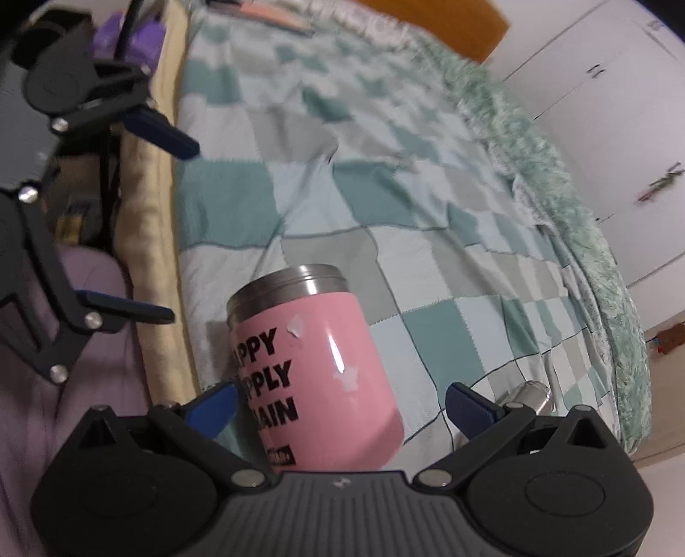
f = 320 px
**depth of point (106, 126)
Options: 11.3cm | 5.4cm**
11.3cm

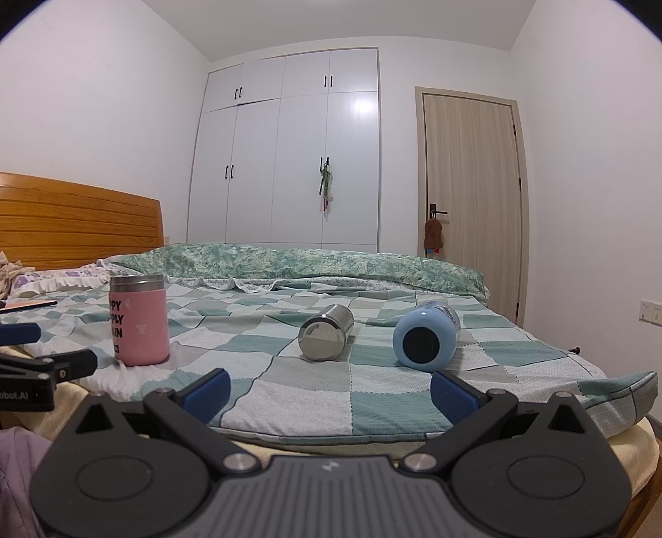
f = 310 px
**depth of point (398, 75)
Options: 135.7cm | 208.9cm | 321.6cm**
208.9cm

